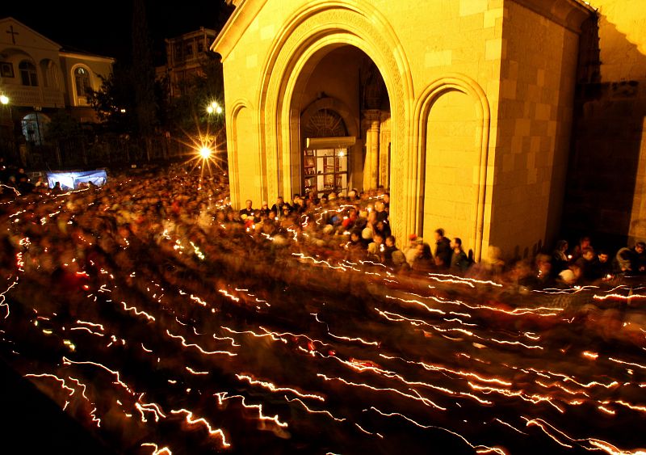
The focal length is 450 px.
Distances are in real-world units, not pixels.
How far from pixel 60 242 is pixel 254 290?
152 inches

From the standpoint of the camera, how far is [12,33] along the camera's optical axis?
1093 inches

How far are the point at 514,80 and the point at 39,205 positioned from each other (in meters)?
11.4

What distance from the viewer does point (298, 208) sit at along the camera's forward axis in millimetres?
10703

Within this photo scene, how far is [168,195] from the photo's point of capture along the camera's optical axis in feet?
43.3

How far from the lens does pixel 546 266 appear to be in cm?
631

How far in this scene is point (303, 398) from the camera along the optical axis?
4371 mm

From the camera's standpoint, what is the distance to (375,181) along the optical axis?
14.4 metres

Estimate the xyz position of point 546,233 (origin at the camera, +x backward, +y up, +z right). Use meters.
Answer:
(-9.59, -0.12, 4.72)

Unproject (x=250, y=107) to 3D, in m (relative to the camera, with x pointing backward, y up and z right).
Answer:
(-11.80, 3.11, -1.88)

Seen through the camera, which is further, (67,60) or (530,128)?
(67,60)

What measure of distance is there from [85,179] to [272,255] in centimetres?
1335

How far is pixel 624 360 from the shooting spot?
14.8ft

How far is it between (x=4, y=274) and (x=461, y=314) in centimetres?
713

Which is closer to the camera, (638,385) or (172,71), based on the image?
(638,385)

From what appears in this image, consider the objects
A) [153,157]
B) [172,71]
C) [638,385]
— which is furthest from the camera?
[172,71]

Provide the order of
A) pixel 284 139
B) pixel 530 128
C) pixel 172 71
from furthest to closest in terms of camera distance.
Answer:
pixel 172 71 > pixel 284 139 > pixel 530 128

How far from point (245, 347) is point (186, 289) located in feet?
5.83

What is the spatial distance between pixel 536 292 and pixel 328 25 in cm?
694

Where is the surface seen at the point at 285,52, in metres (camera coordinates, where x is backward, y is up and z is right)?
(-10.77, 4.14, -0.89)

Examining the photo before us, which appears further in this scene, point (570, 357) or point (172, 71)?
point (172, 71)

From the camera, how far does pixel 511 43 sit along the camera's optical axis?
287 inches

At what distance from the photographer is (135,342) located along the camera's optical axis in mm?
5336
